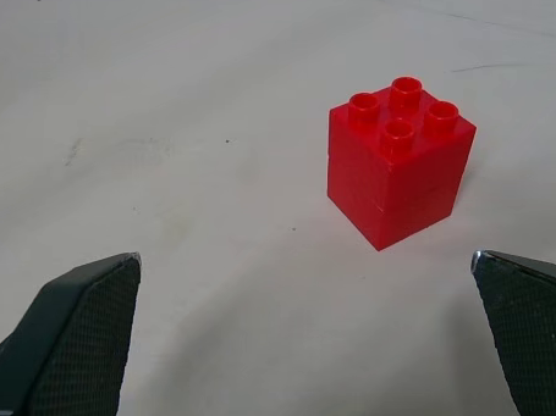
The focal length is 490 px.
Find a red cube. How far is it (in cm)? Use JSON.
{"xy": [401, 176], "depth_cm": 13.0}
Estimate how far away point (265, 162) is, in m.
0.179
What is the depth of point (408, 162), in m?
0.128
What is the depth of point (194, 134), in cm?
19.6
